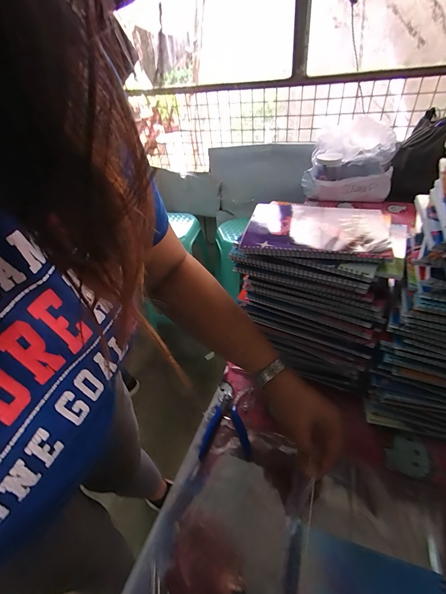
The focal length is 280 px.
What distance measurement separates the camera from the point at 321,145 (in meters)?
1.18

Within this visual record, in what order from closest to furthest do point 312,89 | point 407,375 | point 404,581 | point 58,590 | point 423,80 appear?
point 404,581 < point 407,375 < point 58,590 < point 423,80 < point 312,89

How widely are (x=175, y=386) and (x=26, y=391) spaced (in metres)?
1.28

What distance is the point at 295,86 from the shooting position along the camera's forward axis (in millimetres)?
1184

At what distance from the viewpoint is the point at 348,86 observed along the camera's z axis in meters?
1.14

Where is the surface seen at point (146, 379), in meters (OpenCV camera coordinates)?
(-0.391, 0.421, 1.413)

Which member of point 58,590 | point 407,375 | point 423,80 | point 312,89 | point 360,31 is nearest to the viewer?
point 407,375

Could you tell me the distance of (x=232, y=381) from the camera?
0.56 metres

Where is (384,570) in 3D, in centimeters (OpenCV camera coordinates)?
(17.1, 29.0, 29.4)

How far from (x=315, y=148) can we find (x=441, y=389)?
3.622 ft

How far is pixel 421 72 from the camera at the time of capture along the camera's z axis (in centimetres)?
101.5

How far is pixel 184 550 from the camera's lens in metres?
0.38

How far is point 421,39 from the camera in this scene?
1.46m

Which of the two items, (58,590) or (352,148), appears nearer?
(58,590)

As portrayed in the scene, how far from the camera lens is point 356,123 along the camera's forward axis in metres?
1.16

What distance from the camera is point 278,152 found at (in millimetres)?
1288

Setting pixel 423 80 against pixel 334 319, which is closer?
pixel 334 319

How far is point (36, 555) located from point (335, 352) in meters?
0.53

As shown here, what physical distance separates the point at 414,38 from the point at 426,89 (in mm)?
648

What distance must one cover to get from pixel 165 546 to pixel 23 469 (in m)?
0.30

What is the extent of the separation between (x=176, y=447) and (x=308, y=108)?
1.61 m

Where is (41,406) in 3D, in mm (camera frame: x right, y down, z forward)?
(-132, 79, 201)

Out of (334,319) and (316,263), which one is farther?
(334,319)
